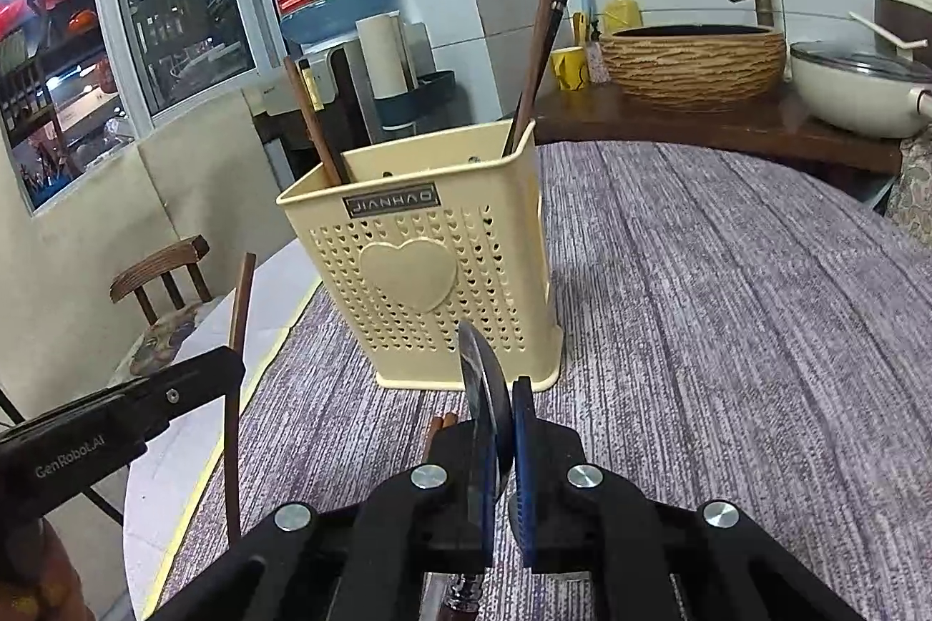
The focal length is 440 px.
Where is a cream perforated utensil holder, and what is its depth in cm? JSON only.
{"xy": [432, 241], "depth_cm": 22.0}
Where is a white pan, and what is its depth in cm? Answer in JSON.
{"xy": [861, 92], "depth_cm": 44.0}
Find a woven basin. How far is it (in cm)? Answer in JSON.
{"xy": [707, 66], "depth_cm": 60.9}
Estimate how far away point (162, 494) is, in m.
0.24
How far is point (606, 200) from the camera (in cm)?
47.3
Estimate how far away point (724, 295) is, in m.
0.31
